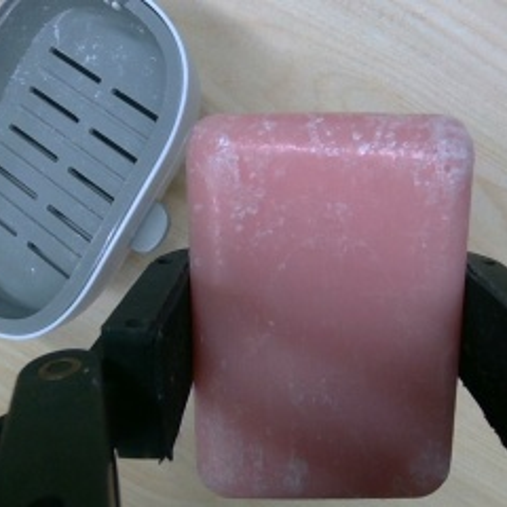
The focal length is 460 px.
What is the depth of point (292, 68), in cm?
19.5
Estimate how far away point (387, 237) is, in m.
0.080
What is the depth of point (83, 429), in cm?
5.6
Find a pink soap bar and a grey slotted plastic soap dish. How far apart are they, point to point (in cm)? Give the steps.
Pink soap bar: at (330, 193), depth ≈ 7.8 cm
Grey slotted plastic soap dish: at (51, 157), depth ≈ 16.8 cm
Difference across the image ≈ 9.6 cm
Depth difference = 16.8 - 7.8 = 9.0 cm
Straight-line distance = √(difference across the image² + depth difference²) = √(9.6² + 9.0²) = 13.2 cm
